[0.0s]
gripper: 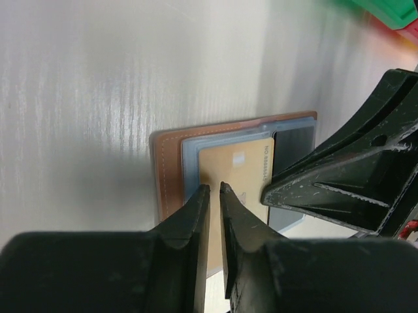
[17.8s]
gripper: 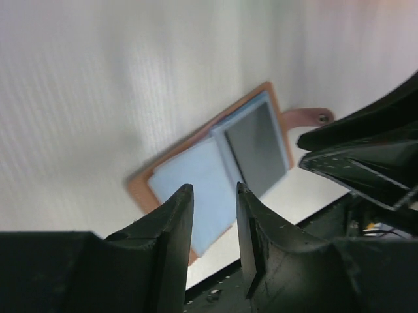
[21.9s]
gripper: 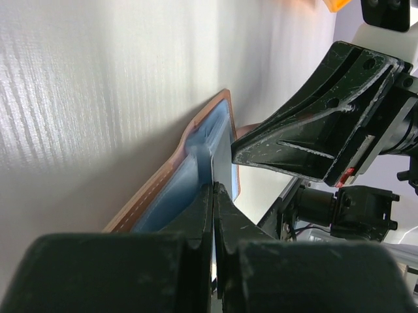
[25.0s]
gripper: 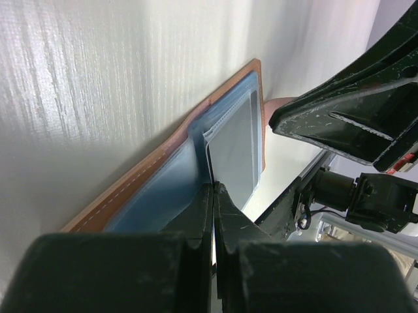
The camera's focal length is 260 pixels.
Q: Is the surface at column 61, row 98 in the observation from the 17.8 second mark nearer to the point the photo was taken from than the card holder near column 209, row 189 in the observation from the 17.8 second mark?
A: Yes.
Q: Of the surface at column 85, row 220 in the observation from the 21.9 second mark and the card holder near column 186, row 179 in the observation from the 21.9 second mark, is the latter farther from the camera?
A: Yes.
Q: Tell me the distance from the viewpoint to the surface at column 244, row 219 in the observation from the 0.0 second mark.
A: Looks like 9.1 cm.
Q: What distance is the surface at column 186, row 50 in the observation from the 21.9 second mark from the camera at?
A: It's roughly 14.7 cm from the lens.
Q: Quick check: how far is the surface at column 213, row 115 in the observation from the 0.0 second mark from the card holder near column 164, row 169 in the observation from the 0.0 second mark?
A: Just about 4.4 cm.
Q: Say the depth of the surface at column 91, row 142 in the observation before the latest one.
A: Approximately 10.5 cm.
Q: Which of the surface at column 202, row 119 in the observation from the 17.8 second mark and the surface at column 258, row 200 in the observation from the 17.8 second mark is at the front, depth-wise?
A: The surface at column 258, row 200 in the observation from the 17.8 second mark is nearer the lens.
